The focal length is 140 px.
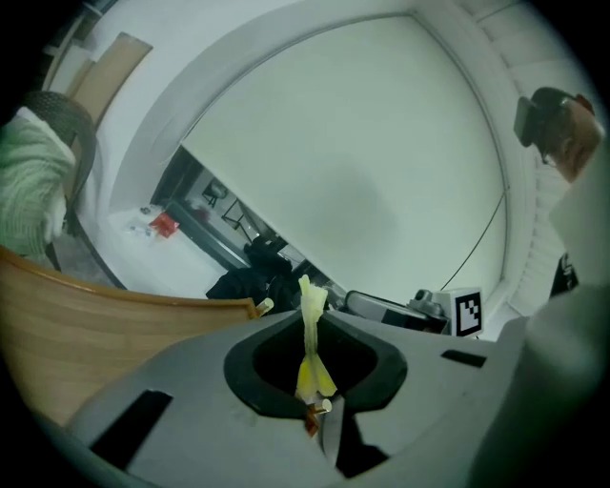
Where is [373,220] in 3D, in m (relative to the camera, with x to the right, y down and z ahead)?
(0.291, -0.095, 0.604)

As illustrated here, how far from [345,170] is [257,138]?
356 millimetres

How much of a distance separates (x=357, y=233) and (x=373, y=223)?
8.5cm

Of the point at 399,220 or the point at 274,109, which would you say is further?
the point at 399,220

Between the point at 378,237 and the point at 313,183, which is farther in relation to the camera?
the point at 378,237

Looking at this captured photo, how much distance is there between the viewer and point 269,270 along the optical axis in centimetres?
78.0

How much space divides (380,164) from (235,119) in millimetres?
605

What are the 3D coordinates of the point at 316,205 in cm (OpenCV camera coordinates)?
(3.7, -14.5, 55.9)

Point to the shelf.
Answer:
[87,325]

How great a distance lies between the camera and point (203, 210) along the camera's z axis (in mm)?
854

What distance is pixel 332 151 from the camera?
494mm

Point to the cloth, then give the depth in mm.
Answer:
(311,335), 94 mm

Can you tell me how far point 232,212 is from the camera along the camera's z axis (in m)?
1.582

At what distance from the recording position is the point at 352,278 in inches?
27.39

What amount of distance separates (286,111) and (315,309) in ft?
2.080

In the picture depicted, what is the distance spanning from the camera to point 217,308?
0.232 metres

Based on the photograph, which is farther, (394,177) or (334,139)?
(394,177)

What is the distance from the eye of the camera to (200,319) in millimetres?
189

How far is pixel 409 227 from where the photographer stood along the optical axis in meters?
0.635
